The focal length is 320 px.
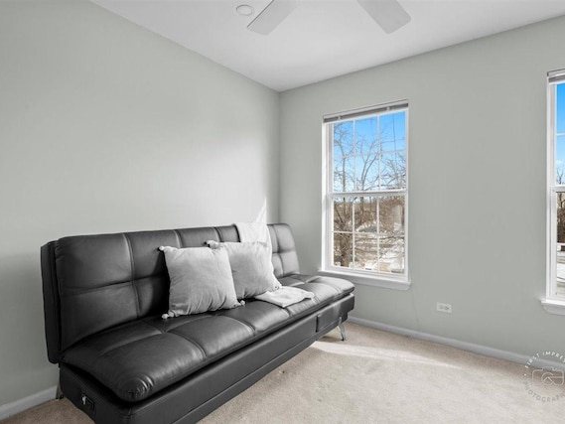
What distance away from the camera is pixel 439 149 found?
2772mm

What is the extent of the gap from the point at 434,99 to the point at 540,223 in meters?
1.30

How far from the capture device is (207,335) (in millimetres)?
1655

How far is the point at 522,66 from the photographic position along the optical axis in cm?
240

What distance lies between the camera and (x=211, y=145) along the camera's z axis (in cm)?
299

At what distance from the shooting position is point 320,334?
2.45m

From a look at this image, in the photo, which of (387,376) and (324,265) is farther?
(324,265)

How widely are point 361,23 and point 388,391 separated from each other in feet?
8.50

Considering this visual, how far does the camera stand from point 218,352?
1.60 metres

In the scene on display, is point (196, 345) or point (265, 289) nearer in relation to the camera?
point (196, 345)

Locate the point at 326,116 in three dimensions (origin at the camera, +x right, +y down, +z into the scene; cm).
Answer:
(47, -103, 345)

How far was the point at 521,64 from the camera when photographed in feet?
7.88

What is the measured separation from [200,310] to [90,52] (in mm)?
1858

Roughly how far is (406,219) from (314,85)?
1.77m

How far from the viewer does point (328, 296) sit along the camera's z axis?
253cm

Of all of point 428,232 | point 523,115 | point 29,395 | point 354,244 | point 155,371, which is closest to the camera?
point 155,371

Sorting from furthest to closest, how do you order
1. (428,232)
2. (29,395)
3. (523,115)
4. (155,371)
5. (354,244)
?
(354,244) > (428,232) > (523,115) > (29,395) > (155,371)

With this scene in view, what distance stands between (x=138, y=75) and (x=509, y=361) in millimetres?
3562

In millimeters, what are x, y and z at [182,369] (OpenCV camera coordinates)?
(-444, 700, 1422)

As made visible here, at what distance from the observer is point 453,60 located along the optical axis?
2689mm

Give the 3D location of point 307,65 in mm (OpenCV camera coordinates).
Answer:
(241, -1419, 3081)

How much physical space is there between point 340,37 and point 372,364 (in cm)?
257

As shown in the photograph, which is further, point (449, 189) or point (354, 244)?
point (354, 244)
